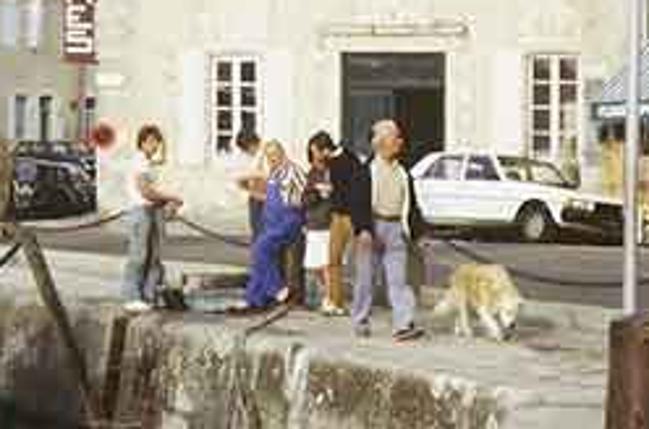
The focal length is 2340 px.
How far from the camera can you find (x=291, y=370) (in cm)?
1642

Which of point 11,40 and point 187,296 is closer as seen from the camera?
point 187,296

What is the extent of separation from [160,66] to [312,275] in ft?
63.8

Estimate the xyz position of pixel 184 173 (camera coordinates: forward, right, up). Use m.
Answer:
(40.30, -2.42, 0.70)

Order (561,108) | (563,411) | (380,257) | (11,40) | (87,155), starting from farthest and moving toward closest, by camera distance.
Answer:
1. (11,40)
2. (87,155)
3. (561,108)
4. (380,257)
5. (563,411)

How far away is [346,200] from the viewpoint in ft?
58.4

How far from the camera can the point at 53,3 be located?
70561 millimetres

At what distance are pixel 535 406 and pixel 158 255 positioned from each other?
6.70m

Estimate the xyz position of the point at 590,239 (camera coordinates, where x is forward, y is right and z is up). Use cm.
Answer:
(3436, 389, -36)

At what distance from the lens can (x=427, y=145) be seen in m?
39.7

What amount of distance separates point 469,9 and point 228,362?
73.3 ft

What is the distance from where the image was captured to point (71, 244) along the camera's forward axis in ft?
108

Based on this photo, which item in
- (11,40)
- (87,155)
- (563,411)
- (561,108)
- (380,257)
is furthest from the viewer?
(11,40)

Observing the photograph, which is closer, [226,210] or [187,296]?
[187,296]

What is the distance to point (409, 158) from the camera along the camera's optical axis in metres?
39.7

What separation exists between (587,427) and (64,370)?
341 inches

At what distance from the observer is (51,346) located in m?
21.0

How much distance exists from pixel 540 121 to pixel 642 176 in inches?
178

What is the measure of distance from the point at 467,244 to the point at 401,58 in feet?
23.5

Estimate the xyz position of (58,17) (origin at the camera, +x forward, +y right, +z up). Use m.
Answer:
(70.90, -8.10, 6.01)

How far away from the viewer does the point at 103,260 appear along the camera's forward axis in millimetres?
27761

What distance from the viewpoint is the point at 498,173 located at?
112ft

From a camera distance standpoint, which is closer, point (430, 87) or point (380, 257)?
point (380, 257)
